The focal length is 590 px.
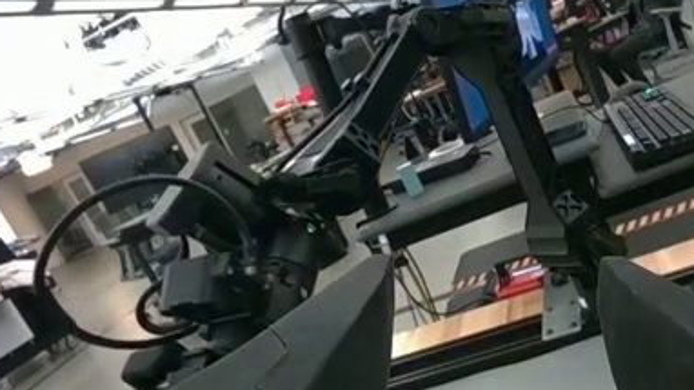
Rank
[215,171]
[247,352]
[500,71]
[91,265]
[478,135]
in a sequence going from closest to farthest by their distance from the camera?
[247,352]
[215,171]
[500,71]
[478,135]
[91,265]

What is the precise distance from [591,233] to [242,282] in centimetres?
40.8

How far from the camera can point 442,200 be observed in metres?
1.018

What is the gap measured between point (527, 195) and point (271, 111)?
4.389 m

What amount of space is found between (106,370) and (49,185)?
1591 millimetres

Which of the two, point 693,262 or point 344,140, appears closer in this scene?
point 344,140

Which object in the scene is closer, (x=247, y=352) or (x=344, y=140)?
(x=247, y=352)

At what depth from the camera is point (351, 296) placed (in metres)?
0.088

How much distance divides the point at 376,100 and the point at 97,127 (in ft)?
15.880

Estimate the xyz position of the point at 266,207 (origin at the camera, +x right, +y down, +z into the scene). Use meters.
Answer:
(-0.061, 0.010, 0.478)

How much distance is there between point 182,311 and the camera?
41.3 cm

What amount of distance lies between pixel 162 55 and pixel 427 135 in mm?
3976

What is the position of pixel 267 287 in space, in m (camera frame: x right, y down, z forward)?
(-0.054, 0.065, 0.433)

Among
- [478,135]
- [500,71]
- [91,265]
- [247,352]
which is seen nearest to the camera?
[247,352]

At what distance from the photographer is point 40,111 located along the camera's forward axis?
4.950m

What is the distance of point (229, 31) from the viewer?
4781mm

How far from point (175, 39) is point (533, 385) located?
15.283 feet

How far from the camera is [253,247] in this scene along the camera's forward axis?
1.517 feet

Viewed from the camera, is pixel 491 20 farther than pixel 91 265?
No

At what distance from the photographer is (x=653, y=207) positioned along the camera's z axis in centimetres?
91.2

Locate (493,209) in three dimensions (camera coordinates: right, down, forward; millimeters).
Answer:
(252, 25, 988)

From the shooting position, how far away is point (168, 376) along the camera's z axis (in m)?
0.434

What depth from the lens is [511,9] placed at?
1.848 feet
